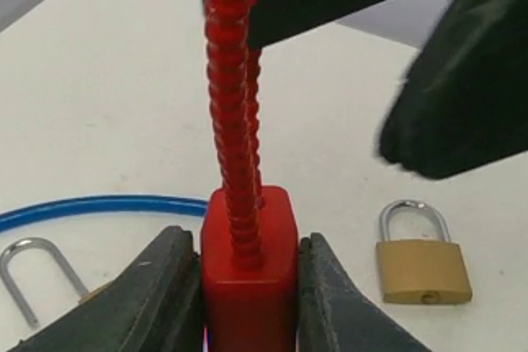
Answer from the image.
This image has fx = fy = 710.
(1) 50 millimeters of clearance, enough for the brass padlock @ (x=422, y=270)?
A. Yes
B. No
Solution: B.
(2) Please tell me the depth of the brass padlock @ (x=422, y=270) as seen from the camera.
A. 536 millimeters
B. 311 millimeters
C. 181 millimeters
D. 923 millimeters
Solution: A.
